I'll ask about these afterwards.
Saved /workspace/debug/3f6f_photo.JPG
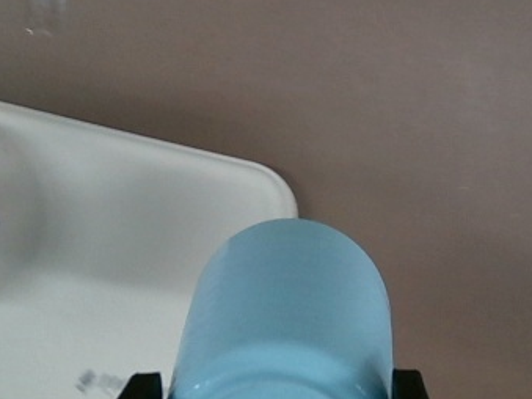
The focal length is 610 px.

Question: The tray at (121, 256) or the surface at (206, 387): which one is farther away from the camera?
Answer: I'd go with the tray at (121, 256).

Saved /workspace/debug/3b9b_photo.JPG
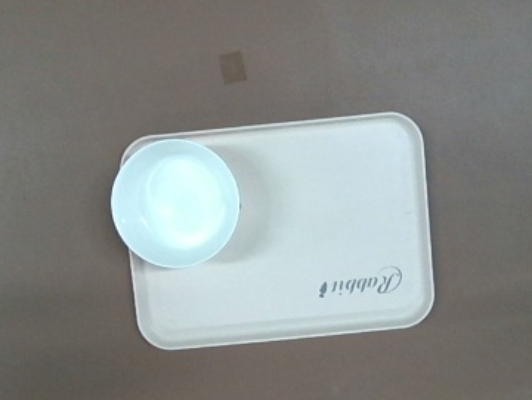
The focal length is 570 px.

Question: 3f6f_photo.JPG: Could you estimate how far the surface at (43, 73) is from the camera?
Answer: Its depth is about 38.8cm.

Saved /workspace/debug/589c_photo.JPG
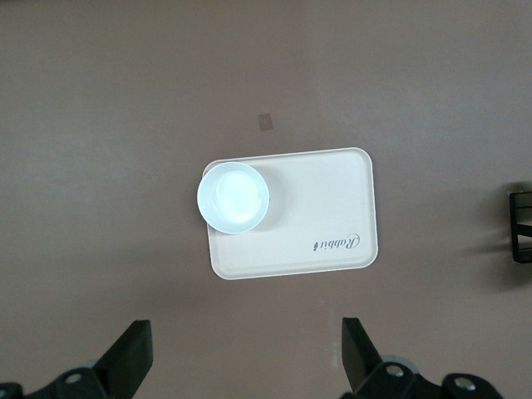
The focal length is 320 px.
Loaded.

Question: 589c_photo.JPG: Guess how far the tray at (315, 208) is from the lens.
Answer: Approximately 59.0cm.

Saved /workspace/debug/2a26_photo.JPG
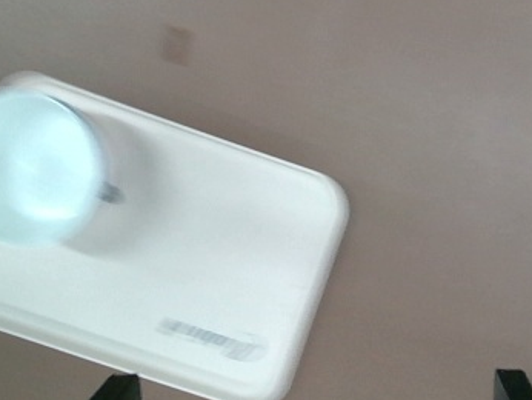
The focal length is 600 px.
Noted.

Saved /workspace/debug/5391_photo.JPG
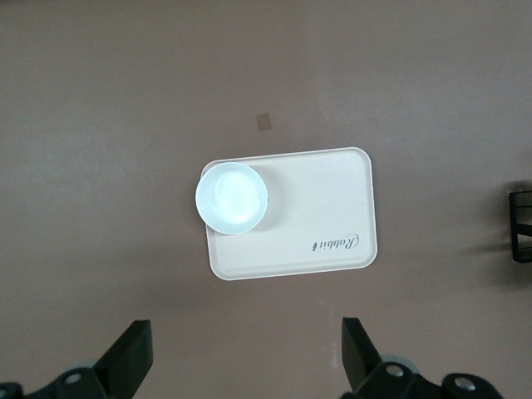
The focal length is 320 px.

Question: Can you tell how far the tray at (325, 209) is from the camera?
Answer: 58.7cm.

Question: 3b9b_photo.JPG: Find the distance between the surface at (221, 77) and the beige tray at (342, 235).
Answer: I get 20.0cm.

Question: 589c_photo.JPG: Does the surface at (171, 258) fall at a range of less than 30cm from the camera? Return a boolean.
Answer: False

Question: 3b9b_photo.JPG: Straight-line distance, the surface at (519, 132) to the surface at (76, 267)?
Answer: Straight line: 47.4cm.

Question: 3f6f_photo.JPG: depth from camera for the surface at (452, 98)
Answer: 37.6cm, roughly.

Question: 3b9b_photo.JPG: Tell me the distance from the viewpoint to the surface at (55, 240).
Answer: It's roughly 58.1cm from the lens.

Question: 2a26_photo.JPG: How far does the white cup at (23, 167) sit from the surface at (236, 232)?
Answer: My estimate is 18.4cm.

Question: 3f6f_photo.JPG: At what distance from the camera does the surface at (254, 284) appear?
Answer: It's about 17.6cm away.

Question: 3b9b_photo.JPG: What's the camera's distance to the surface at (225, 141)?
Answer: The camera is 58.1cm from the surface at (225, 141).

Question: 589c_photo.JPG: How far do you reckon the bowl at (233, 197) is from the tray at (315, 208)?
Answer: Estimated: 14.9cm.

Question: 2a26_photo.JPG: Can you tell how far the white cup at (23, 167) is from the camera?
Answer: It's about 53.1cm away.

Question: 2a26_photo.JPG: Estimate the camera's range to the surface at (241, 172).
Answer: Estimated at 52.6cm.

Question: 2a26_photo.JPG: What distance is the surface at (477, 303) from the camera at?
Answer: That's 51.8cm.

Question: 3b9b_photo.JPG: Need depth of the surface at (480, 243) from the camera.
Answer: It's about 59.8cm away.

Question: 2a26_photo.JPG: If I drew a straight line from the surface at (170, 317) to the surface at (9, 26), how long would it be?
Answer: Around 28.4cm.

